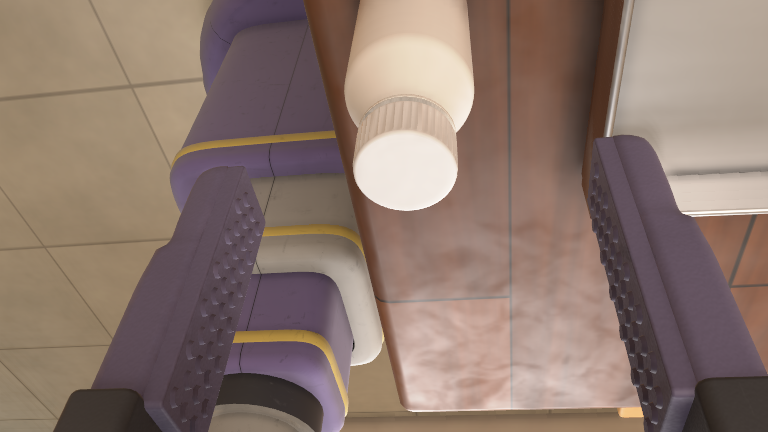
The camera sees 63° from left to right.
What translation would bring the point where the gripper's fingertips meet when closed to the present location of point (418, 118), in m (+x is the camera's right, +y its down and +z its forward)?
(0.003, -0.022, 0.055)

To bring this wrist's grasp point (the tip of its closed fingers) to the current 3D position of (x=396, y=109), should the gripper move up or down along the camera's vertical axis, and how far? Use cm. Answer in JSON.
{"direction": "up", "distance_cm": 2.5}

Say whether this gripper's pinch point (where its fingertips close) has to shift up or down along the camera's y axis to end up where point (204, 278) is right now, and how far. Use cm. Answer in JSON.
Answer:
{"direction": "down", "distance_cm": 1.8}

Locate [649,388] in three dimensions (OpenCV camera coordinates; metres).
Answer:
(0.038, 0.025, 0.090)

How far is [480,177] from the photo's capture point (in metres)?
0.333

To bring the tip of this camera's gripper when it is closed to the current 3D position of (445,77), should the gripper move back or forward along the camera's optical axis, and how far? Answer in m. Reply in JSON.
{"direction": "forward", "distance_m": 0.074}

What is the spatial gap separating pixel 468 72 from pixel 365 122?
43 mm

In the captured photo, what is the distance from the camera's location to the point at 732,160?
0.306m

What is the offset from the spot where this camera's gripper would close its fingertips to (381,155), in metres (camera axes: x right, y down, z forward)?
(-0.008, -0.011, 0.056)

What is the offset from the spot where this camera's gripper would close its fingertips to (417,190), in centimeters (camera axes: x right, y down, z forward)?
(0.4, -0.1, 6.5)

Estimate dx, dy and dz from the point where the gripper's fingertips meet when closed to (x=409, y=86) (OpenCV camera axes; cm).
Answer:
(0.1, -3.4, 6.9)

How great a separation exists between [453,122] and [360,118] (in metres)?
0.032

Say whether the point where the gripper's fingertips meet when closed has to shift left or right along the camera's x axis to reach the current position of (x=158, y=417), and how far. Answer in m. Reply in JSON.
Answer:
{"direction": "left", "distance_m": 0.040}

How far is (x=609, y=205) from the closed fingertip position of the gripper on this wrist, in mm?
39

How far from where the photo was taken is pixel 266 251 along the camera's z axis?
1.979ft

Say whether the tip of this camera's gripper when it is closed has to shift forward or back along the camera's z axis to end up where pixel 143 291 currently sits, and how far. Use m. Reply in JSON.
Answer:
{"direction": "back", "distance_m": 0.025}

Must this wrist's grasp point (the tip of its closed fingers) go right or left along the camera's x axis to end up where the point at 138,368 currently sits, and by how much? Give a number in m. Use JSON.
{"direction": "left", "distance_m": 0.043}

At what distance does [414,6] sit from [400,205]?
0.074 metres

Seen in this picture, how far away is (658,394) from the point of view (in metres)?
0.085

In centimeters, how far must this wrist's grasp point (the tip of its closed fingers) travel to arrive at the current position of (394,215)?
22.6
